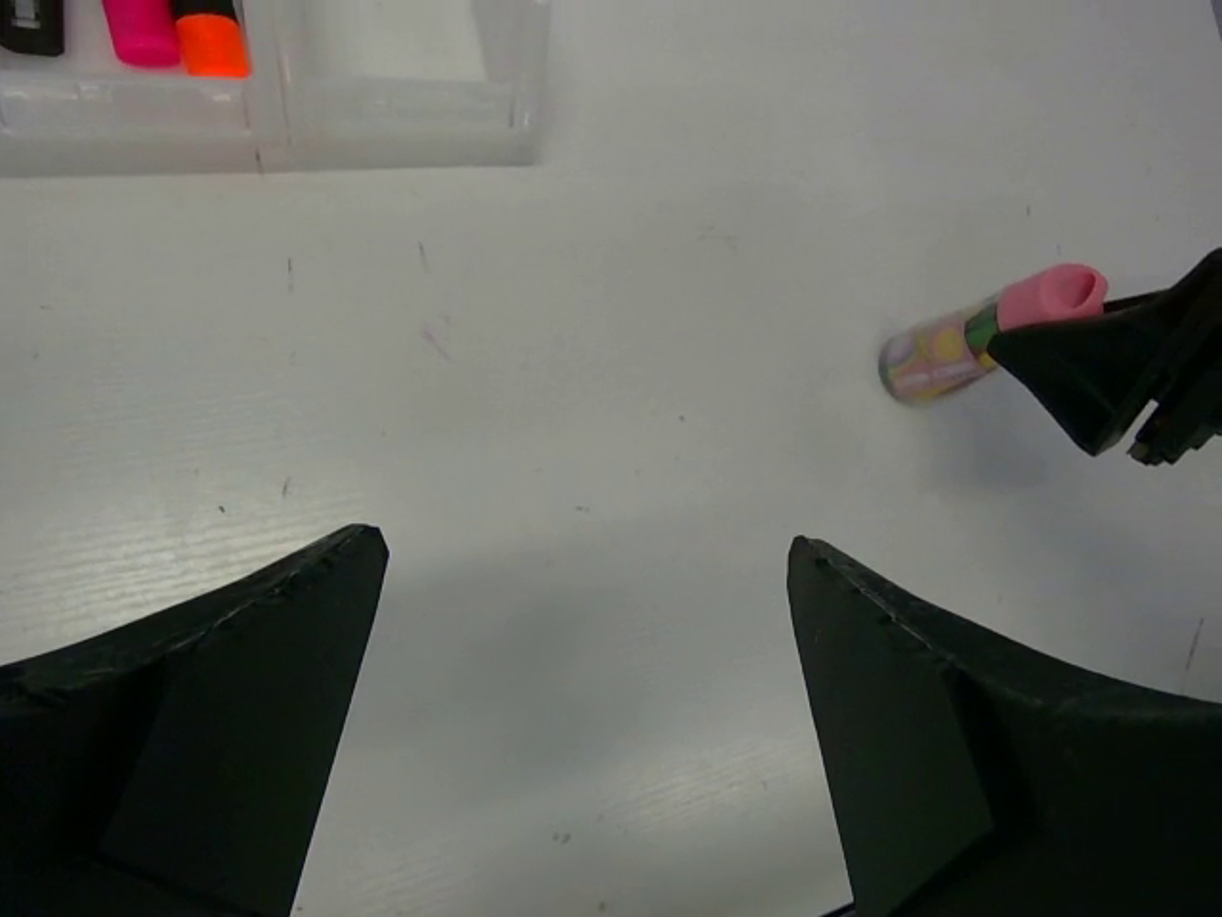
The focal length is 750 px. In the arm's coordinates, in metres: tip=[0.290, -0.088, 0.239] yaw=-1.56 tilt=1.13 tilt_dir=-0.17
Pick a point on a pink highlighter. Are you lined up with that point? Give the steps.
Pink highlighter: pixel (142, 29)
Spot straight below the gripper: (432, 593)
Gap right in the image ≈ -0.145 m
Gap up in the image ≈ 0.244 m
Image right, in the arm's axes = (cos(yaw), sin(yaw)) = (cos(-1.56), sin(-1.56)) = (0.011, -1.000)
Image up, in the arm's axes = (-sin(yaw), cos(yaw)) = (1.000, 0.011)
Move = gap right * image right + gap up * image up = -0.145 * (0.011, -1.000) + 0.244 * (1.000, 0.011) = (0.242, 0.148) m
Target = tip + move = (0.290, -0.088) + (0.242, 0.148) = (0.532, 0.060) m
Distance to move = sqrt(0.242^2 + 0.148^2) = 0.284 m
Lined up (within 0.02 m)? 0.284 >= 0.02, so no
